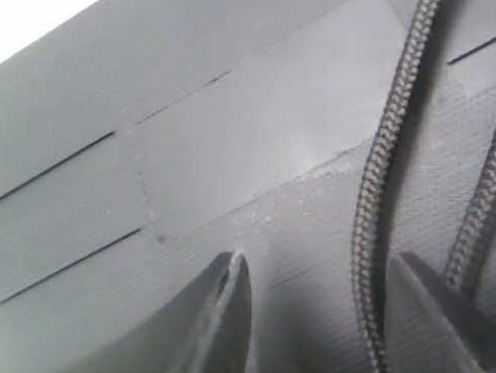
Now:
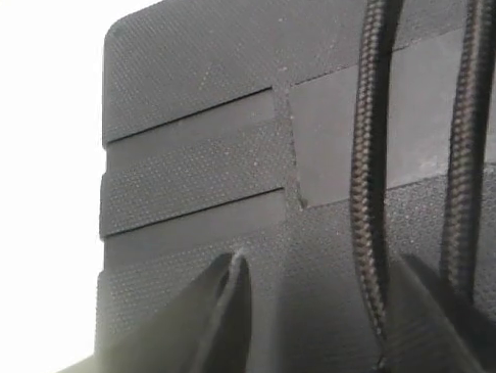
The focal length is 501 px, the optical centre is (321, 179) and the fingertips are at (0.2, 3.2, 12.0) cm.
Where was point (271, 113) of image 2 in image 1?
[117, 158]
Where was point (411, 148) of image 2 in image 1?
[250, 166]
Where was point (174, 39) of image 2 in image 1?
[10, 105]
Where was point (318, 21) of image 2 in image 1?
[151, 57]
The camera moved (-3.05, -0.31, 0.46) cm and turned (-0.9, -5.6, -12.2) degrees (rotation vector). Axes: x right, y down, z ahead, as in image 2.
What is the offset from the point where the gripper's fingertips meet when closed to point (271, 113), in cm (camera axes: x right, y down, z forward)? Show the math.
Same point in image 1: (117, 158)
Lens distortion: small
With the camera's turn undone = (117, 158) rotated by (0.9, 5.6, 12.2) degrees = (181, 115)
Disparity in x = 181 - 271 = -90 px
Pixels from centre = 181 - 321 = -140 px
Depth = (focal length · move right - pixels from centre · move ahead) / disparity = (501 · (-3.05) - (-140) · 0.46) / (-90) = (-1528.05 - (-64.4)) / (-90) = -1463.65 / (-90) = 16.3 cm
Right of the camera = (x - centre x) · depth / focal length = (271 - 321) · 16.3 / 501 = -1.6 cm
Down from the camera = (y - centre y) · depth / focal length = (113 - 179) · 16.3 / 501 = -2.1 cm
Offset = (right, down, depth) - fingertips = (-1.6, -2.1, 16.3) - (0.2, 3.2, 12.0) = (-1.8, -5.3, 4.3) cm
Between the fingers? no
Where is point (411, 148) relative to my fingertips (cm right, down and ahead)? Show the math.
Same point in image 1: (250, 166)
Lens distortion: small
With the camera's turn undone = (250, 166) rotated by (0.9, 5.6, 12.2) degrees = (304, 149)
Disparity in x = 304 - 411 = -107 px
Pixels from centre = 304 - 321 = -17 px
Depth = (focal length · move right - pixels from centre · move ahead) / disparity = (501 · (-3.05) - (-17) · 0.46) / (-107) = (-1528.05 - (-7.82)) / (-107) = -1520.23 / (-107) = 14.2 cm
Right of the camera = (x - centre x) · depth / focal length = (411 - 321) · 14.2 / 501 = 2.6 cm
Down from the camera = (y - centre y) · depth / focal length = (148 - 179) · 14.2 / 501 = -0.9 cm
Offset = (right, down, depth) - fingertips = (2.6, -0.9, 14.2) - (0.2, 3.2, 12.0) = (2.4, -4.1, 2.2) cm
Between the fingers? no
